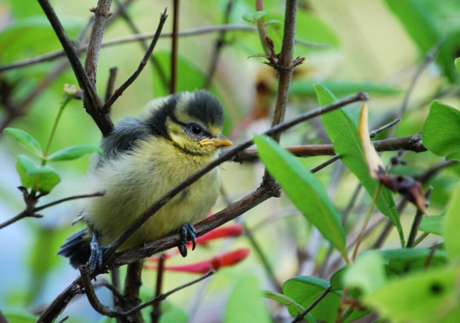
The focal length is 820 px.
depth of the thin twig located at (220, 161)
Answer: The depth is 0.30 m.
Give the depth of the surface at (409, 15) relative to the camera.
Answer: 0.44 m from the camera.
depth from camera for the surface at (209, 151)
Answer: Somewhere near 0.44 m.
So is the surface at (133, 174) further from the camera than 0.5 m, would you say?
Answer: No
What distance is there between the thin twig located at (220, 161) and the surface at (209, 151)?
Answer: Best guess: 0.14 m.
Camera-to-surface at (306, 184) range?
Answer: Close to 0.28 m.
